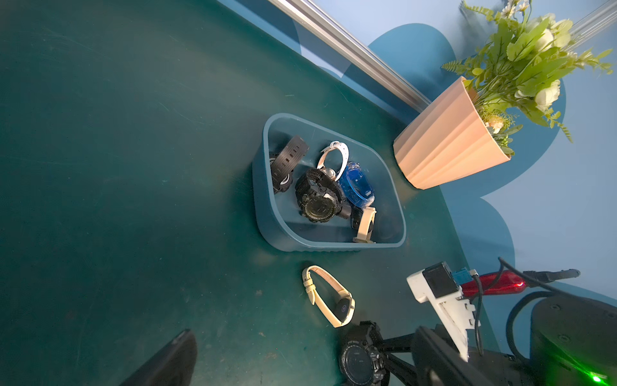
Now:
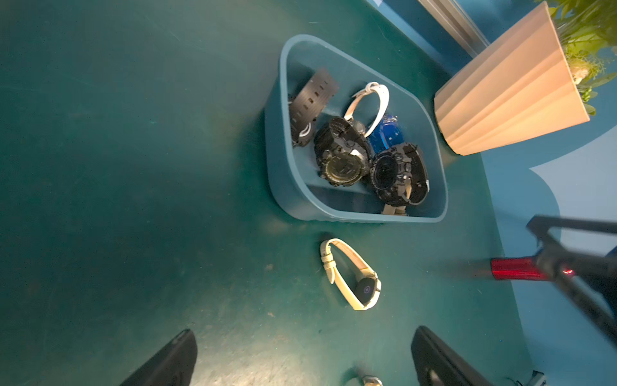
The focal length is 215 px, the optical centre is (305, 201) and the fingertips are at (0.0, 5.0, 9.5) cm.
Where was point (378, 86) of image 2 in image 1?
[339, 144]
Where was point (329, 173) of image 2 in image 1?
[308, 212]
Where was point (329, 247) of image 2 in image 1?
[309, 273]
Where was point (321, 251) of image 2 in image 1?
[303, 277]
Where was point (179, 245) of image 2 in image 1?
[184, 277]
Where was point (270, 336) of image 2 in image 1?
[261, 353]
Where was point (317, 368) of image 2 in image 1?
[303, 382]
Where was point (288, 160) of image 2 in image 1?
[271, 205]
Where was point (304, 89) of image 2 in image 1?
[282, 152]
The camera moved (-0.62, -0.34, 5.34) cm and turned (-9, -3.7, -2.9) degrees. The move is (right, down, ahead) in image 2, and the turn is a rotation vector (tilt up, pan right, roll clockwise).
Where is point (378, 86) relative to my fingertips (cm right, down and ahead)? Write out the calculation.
Same point in image 1: (339, 144)
Lens distortion: small, but non-square pixels can throw off triangulation
Depth ≈ 23.3 cm
Right of the camera ≈ 7.9 cm
Down from the camera ≈ -11.7 cm
From the fingertips = (right, down, depth) − fingertips = (7.9, -11.7, 23.3) − (0.0, 5.0, 9.5) = (7.9, -16.7, 13.8) cm
Would the fingertips close on that exact spot? no
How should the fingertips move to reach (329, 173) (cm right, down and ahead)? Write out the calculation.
Same point in image 1: (308, 212)
Lens distortion: small
With the camera's turn undone = (308, 212) rotated by (9, 3.7, 2.9) degrees = (322, 179)
Disparity in x = 322 − 329 = -7 px, too small to triangulate
Depth ≈ 24.0 cm
Right of the camera = (x − centre x) × depth ÷ focal length = (329 − 305) × 24.0 ÷ 215 = 2.7 cm
Down from the camera = (y − centre y) × depth ÷ focal length = (173 − 201) × 24.0 ÷ 215 = -3.1 cm
From the fingertips = (right, down, depth) − fingertips = (2.7, -3.1, 24.0) − (0.0, 5.0, 9.5) = (2.7, -8.1, 14.5) cm
Would the fingertips close on that exact spot? no
